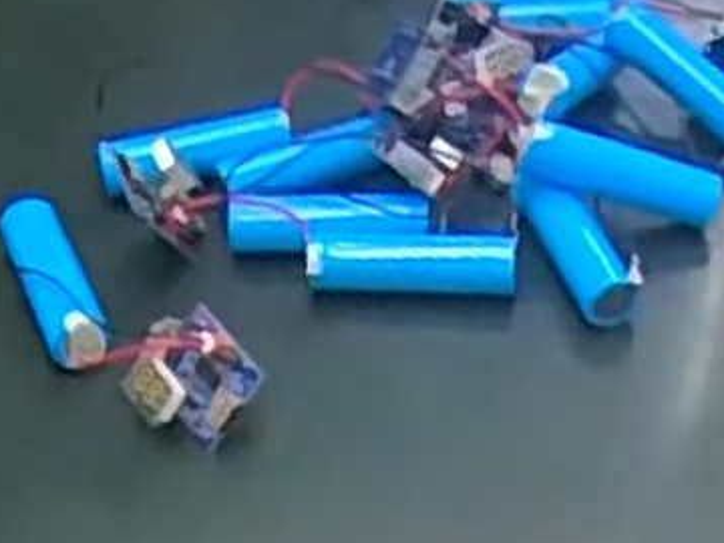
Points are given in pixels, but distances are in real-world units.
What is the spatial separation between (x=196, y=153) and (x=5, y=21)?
11.1cm

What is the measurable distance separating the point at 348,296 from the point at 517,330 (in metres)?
0.04

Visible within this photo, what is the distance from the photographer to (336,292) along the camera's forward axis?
1.276 ft

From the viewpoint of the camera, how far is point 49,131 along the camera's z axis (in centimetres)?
43.9

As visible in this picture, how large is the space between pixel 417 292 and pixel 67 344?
0.277ft

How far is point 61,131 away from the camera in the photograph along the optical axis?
43.7 cm

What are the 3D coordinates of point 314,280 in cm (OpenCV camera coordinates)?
(-1.1, 0.2, 38.5)

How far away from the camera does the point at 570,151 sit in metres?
0.39

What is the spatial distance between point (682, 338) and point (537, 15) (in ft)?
0.33

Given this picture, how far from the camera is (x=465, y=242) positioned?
0.38m

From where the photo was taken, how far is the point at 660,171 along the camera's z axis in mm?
391

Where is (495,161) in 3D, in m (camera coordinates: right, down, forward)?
(0.035, -0.029, 0.413)

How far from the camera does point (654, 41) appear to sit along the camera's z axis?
1.377 ft

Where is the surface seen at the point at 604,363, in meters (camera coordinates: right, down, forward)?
(0.064, 0.024, 0.416)

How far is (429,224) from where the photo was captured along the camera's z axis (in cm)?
38.7

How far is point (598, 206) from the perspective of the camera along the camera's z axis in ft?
1.28
